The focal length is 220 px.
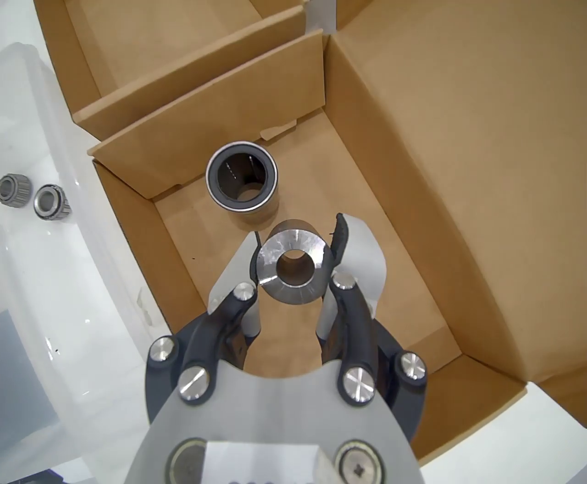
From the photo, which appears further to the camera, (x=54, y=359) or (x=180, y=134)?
(x=54, y=359)

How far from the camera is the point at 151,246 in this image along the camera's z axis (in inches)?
7.13

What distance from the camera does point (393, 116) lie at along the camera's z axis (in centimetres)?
15.2

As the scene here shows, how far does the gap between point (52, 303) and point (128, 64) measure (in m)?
0.277

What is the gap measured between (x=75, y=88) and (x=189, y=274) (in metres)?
0.202

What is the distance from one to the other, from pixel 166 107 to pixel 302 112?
0.120 m

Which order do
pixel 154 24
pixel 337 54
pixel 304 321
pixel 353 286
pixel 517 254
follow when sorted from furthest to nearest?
pixel 154 24 → pixel 304 321 → pixel 337 54 → pixel 517 254 → pixel 353 286

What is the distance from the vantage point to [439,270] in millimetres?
180

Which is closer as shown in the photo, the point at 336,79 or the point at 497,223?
the point at 497,223

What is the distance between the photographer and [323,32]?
0.165m

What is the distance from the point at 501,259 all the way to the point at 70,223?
1.272 ft

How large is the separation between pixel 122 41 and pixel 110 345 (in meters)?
0.343

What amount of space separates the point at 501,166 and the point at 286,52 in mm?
170

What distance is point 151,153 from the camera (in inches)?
7.15

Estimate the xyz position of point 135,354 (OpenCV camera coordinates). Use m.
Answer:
(-0.153, 0.123, 0.219)

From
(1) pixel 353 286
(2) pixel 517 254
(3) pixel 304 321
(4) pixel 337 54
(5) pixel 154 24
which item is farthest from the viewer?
(5) pixel 154 24

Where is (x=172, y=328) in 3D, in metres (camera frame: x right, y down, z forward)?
(-0.076, 0.064, 0.147)

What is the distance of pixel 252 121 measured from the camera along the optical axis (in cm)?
19.9

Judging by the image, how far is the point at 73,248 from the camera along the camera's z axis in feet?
0.744

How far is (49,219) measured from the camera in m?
0.218

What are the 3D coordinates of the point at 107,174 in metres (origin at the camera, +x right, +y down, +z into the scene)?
(-0.142, -0.048, 0.172)

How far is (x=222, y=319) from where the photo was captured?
0.254 feet

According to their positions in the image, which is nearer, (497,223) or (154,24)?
(497,223)
